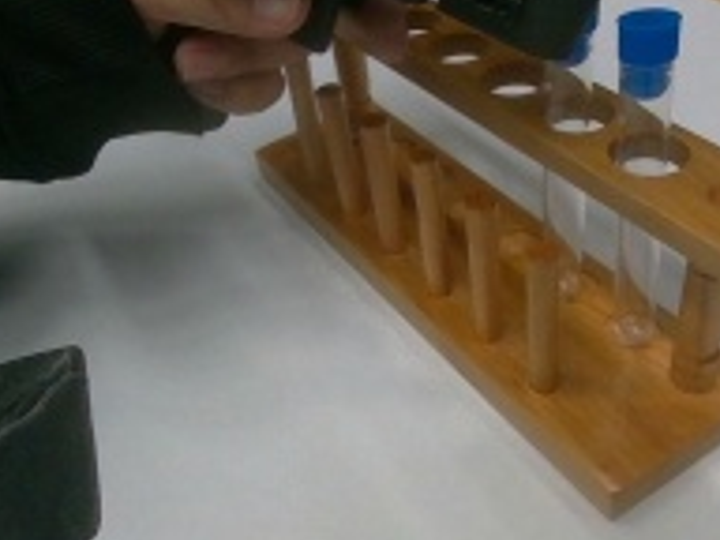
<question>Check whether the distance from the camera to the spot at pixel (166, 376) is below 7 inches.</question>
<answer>no</answer>
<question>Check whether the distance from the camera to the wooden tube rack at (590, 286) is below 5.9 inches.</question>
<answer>no</answer>
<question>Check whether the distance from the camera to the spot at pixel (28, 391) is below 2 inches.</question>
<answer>no</answer>
